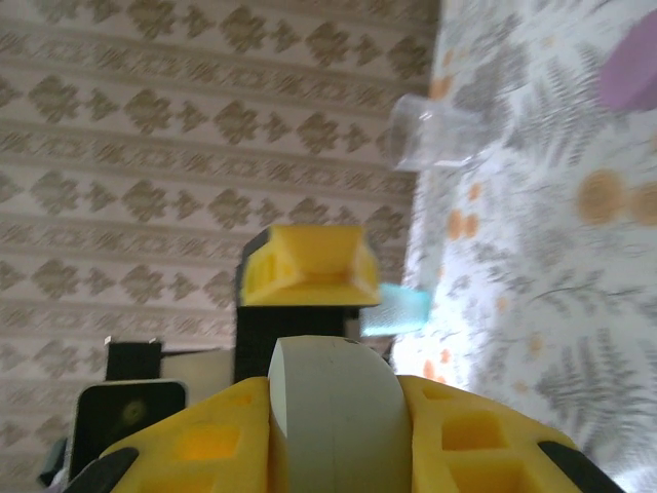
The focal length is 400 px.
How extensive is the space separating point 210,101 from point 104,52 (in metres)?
0.17

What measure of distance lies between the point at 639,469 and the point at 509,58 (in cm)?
36.8

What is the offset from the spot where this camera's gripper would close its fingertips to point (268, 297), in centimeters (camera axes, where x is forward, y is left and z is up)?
(4.1, 2.2, 1.9)

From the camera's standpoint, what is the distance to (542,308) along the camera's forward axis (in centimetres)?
33.3

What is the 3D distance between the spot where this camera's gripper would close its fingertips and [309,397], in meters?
0.02

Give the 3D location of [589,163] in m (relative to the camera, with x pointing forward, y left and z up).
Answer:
(0.295, -0.192, 0.061)

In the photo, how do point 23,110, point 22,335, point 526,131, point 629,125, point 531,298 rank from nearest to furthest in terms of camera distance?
1. point 629,125
2. point 531,298
3. point 526,131
4. point 23,110
5. point 22,335

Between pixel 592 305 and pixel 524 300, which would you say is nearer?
pixel 592 305

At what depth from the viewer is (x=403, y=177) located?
710 mm

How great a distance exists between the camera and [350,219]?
71.0cm

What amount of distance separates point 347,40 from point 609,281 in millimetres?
550

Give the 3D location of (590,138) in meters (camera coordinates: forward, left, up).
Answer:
(0.297, -0.194, 0.081)

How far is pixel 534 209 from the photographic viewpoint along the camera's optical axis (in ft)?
1.16

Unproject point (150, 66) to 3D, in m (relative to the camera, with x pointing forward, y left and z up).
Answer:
(0.614, 0.280, 0.278)

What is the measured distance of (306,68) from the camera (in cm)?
65.1

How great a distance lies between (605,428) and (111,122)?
71.0 cm

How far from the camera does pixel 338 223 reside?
708 mm

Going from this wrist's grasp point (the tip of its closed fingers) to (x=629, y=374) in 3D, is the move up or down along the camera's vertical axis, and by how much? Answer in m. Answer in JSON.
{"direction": "down", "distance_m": 0.046}

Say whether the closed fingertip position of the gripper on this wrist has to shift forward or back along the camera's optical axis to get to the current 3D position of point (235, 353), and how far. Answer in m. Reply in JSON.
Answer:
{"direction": "forward", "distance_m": 0.088}

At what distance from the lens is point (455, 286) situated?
19.09 inches

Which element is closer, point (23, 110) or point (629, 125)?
point (629, 125)

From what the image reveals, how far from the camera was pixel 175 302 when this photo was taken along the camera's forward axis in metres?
0.69

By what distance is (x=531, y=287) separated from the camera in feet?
1.15

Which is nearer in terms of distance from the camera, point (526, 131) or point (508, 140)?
point (526, 131)

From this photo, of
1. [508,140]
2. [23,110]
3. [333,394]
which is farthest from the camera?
[23,110]

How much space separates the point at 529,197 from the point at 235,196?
0.46 metres

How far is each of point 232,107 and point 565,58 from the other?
479mm
